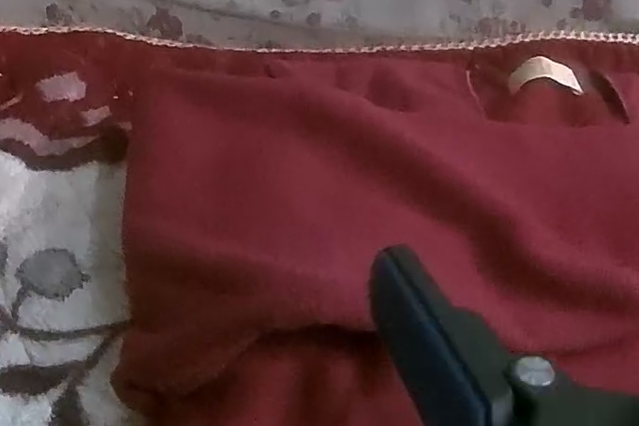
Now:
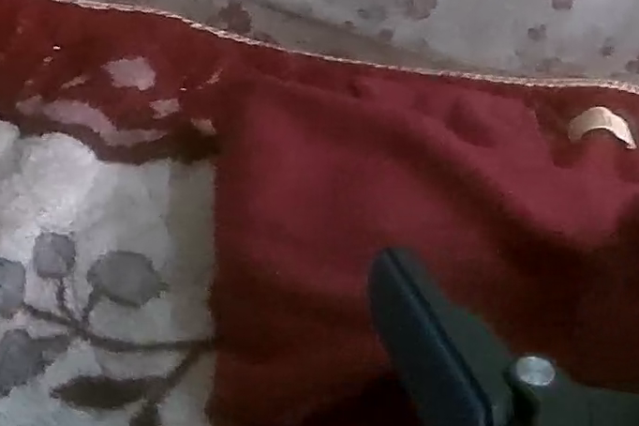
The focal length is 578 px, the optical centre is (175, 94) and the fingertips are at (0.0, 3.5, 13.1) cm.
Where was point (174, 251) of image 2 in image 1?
[97, 244]
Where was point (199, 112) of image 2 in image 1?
[126, 115]
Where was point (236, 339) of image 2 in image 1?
[155, 320]
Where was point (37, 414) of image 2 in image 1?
out of view
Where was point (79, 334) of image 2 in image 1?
[9, 328]
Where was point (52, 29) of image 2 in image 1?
out of view
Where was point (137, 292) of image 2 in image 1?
[60, 285]
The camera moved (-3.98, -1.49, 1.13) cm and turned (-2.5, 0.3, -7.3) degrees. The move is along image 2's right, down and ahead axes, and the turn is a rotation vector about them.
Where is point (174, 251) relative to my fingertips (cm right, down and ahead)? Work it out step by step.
Same point in image 1: (97, 244)
Lens distortion: small
Corrected for the turn = (97, 244) rotated by (2.5, -0.3, 7.3) degrees = (78, 206)
Shift in x = 78 - 174 = -96 px
Pixels from centre = 78 - 175 = -97 px
Depth = (focal length * move right - pixels from centre * move ahead) / shift = (578 * (-3.98) - (-97) * 1.13) / (-96) = (-2300.44 - (-109.61)) / (-96) = -2190.83 / (-96) = 22.8 cm
Right of the camera: about 0.0 cm
Down from the camera: about 6.4 cm
From the fingertips = (right, down, depth) - fingertips = (0.0, 6.4, 22.8) - (0.0, 3.5, 13.1) = (0.0, 2.9, 9.7) cm
Between the fingers? no
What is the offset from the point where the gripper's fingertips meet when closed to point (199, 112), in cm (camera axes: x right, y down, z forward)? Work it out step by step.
Same point in image 1: (126, 115)
Lens distortion: small
Corrected for the turn = (126, 115) rotated by (2.5, -0.3, 7.3) degrees = (122, 83)
Shift in x = 122 - 199 = -77 px
Pixels from centre = 122 - 175 = -53 px
Depth = (focal length * move right - pixels from centre * move ahead) / shift = (578 * (-3.98) - (-53) * 1.13) / (-77) = (-2300.44 - (-59.89)) / (-77) = -2240.55 / (-77) = 29.1 cm
Right of the camera = (x - centre x) * depth / focal length = (199 - 175) * 29.1 / 578 = 1.2 cm
Down from the camera = (y - centre y) * depth / focal length = (112 - 94) * 29.1 / 578 = 0.9 cm
From the fingertips = (right, down, depth) - fingertips = (1.2, 0.9, 29.1) - (0.0, 3.5, 13.1) = (1.2, -2.6, 16.0) cm
Between the fingers? no
